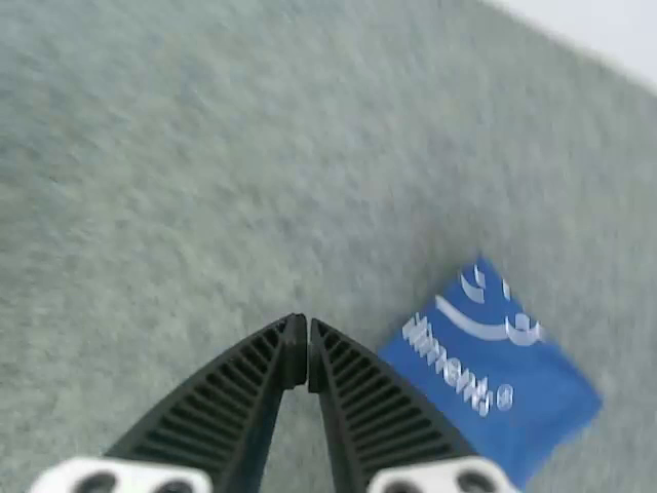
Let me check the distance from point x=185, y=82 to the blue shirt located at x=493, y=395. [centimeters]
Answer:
30.1
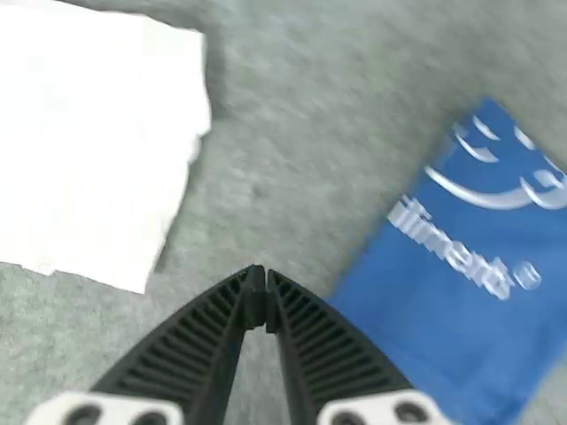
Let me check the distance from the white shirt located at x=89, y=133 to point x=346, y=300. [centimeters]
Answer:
17.3
